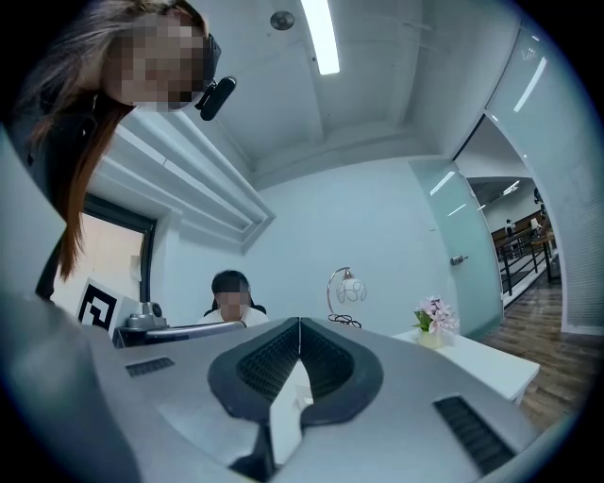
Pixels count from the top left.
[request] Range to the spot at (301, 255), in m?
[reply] 1.547 meters
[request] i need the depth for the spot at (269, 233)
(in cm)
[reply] 172.1 centimeters
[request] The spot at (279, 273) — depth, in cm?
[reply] 156.2 centimeters
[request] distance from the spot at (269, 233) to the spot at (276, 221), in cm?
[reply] 17.4 centimeters
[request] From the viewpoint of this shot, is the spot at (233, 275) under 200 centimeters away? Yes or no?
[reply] yes
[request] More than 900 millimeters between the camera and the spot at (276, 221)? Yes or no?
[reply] yes
